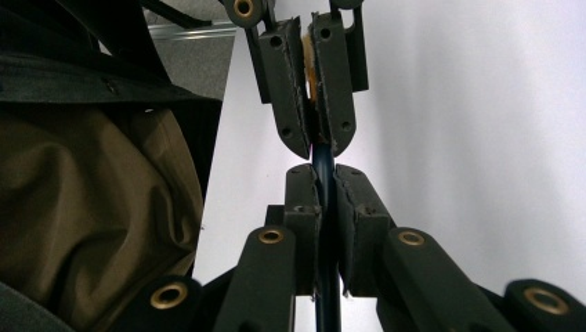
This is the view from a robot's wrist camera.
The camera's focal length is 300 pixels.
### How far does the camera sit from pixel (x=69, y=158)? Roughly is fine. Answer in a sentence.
Relative to the camera, pixel (x=69, y=158) sits at a depth of 28 cm.

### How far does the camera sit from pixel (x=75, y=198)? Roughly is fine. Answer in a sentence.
Relative to the camera, pixel (x=75, y=198) sits at a depth of 27 cm.

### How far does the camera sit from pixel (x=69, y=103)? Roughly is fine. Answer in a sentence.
Relative to the camera, pixel (x=69, y=103) sits at a depth of 30 cm.

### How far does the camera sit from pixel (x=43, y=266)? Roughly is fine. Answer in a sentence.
Relative to the camera, pixel (x=43, y=266) sits at a depth of 25 cm.

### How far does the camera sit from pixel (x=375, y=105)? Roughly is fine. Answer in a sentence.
Relative to the camera, pixel (x=375, y=105) sits at a depth of 22 cm.

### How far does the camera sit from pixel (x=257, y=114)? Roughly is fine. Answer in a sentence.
Relative to the camera, pixel (x=257, y=114) sits at a depth of 24 cm.

